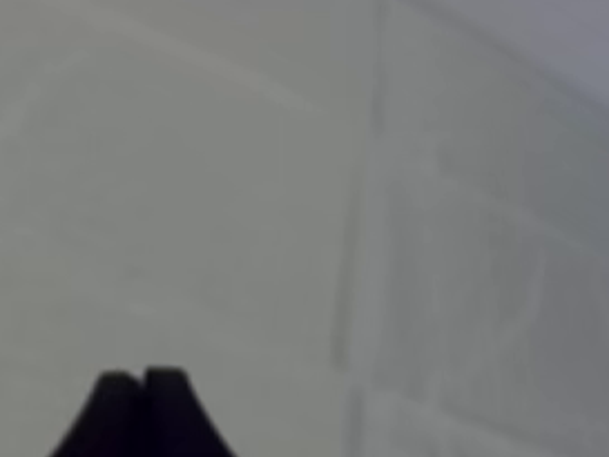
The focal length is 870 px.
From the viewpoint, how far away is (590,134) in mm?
608

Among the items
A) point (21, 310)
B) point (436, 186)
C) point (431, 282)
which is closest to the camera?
point (21, 310)

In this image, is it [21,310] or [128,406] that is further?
[21,310]

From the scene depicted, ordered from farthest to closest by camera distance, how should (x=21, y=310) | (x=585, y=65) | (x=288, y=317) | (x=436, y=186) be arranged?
(x=585, y=65), (x=436, y=186), (x=288, y=317), (x=21, y=310)

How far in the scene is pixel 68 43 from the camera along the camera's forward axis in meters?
0.433

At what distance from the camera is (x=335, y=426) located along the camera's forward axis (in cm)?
33.4

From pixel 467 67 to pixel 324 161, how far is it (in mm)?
191

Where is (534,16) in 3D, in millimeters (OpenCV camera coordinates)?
(173, -156, 617)

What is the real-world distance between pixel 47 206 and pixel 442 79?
30.2 cm

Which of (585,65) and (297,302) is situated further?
(585,65)

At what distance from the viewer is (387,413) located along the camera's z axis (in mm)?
348

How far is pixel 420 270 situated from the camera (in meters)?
0.420

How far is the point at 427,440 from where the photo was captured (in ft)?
1.134

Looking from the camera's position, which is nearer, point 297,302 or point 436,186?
point 297,302

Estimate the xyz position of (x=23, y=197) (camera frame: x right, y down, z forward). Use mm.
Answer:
(-118, -14, 353)

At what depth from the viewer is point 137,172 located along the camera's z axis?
15.34 inches

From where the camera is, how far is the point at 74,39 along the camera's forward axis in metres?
0.437

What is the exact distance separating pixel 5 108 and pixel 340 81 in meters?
0.206

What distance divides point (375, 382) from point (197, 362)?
0.258 ft

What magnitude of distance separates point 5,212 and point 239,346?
0.366 feet

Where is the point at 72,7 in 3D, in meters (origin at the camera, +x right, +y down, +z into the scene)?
(-0.125, -0.122, 0.454)

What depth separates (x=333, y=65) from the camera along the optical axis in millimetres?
518

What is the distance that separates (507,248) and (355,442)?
6.98 inches
